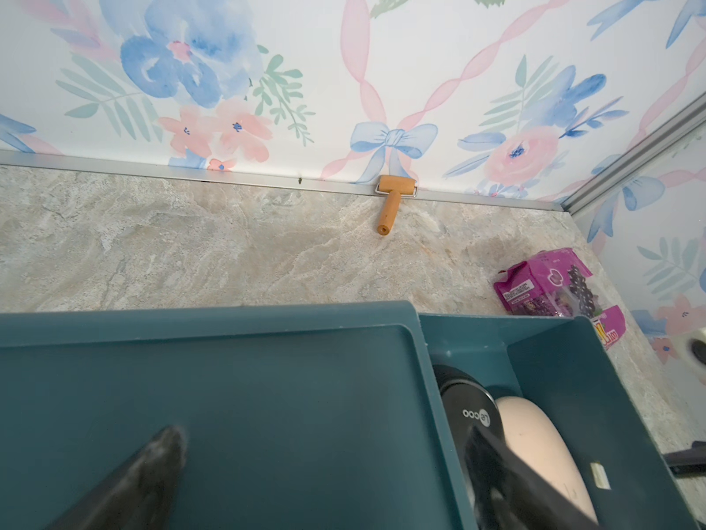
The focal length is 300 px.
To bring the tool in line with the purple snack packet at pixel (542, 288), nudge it right.
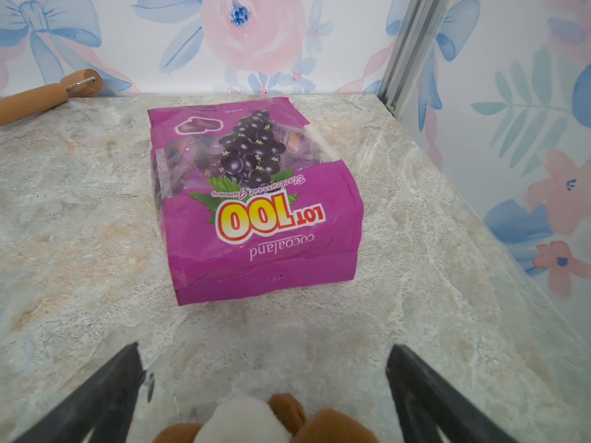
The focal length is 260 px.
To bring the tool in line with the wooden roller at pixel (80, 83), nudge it left.
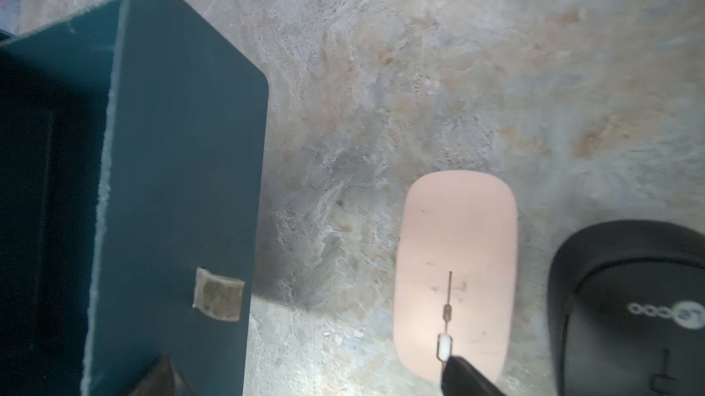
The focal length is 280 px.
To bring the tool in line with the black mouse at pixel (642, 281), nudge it right.
